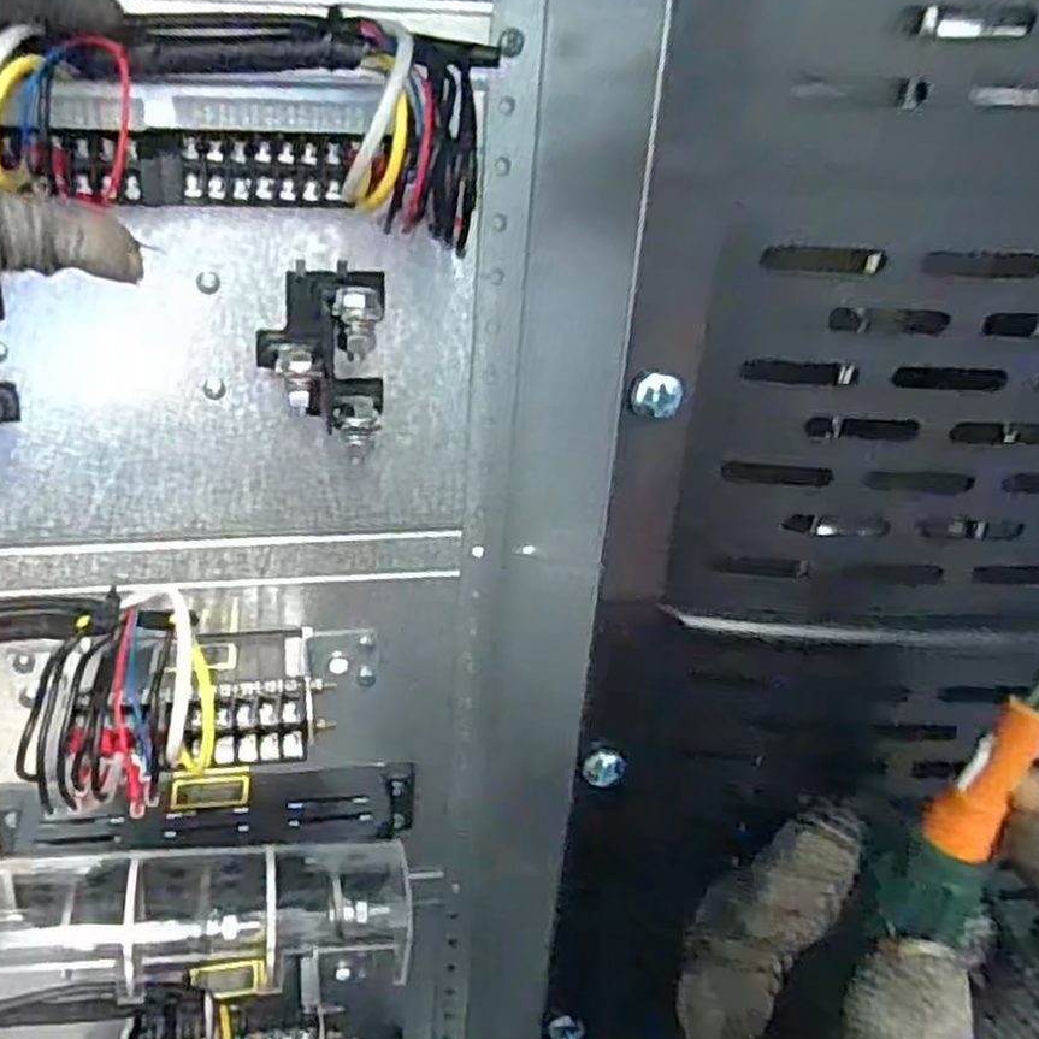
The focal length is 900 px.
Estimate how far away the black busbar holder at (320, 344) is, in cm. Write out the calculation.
Edge pixels: (344, 264), (346, 443)
Physical span ≈ 6.8 cm
Apparent span = √((346 - 344)² + (443 - 264)²) = 179 px
Depth = focal length × physical span / apparent span = 900 × 6.8 / 179 = 34.2 cm
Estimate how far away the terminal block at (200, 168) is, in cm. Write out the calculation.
Edge pixels: (47, 170), (348, 168)
Physical span ≈ 10.6 cm
Apparent span = √((348 - 47)² + (170 - 168)²) = 301 px
Depth = focal length × physical span / apparent span = 900 × 10.6 / 301 = 31.7 cm
